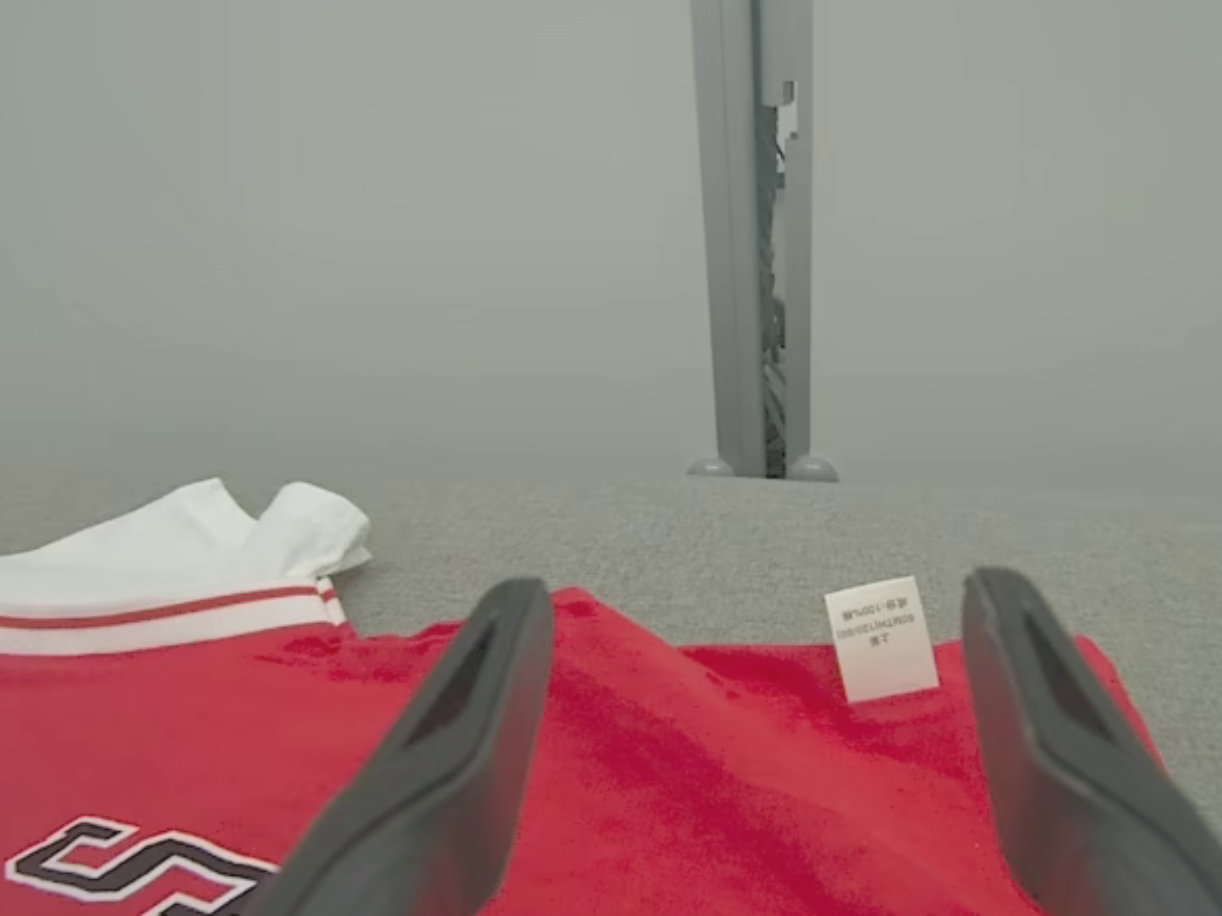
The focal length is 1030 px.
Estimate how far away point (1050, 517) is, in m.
0.404
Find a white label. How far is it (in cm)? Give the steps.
Position in the image: (877, 621)
Endpoints: (869, 583), (891, 694)
Span in the image = sqrt((891 - 869)^2 + (694 - 583)^2) = 113 px
True span ≈ 3.0 cm
Depth = focal length * true span / span in the image = 1030 * 3.0 / 113 = 27.3 cm
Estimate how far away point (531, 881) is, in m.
0.233
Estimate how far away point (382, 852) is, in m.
0.072
